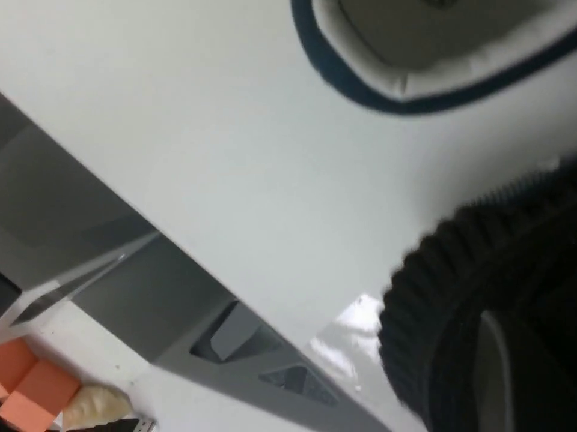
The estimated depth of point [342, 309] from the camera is 221 millimetres.
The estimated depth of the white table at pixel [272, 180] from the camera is 206 millimetres.
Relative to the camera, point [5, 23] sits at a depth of 201 millimetres.
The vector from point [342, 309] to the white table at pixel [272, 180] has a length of 61 millimetres.
